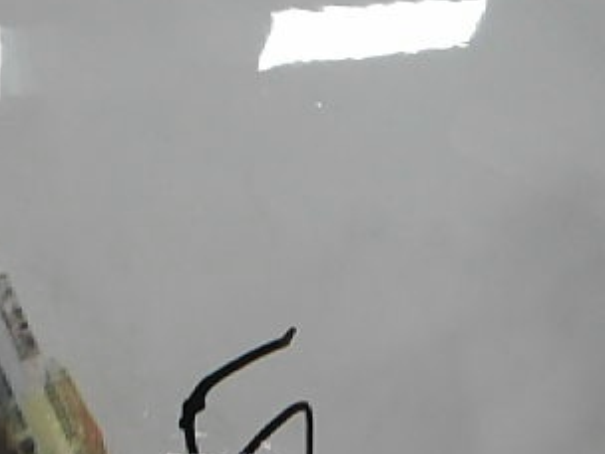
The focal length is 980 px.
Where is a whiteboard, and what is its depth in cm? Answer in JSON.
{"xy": [245, 86], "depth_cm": 39.0}
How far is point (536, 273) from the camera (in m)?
0.477
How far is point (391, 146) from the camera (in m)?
0.436
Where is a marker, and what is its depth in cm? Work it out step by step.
Location: (54, 437)
Edge pixels: (7, 424), (80, 396)
Apparent span = sqrt((80 - 7)^2 + (424 - 396)^2) = 78 px
Physical span ≈ 2.3 cm
Depth = focal length * physical span / apparent span = 980 * 2.3 / 78 = 28.9 cm
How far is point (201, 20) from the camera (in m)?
0.385
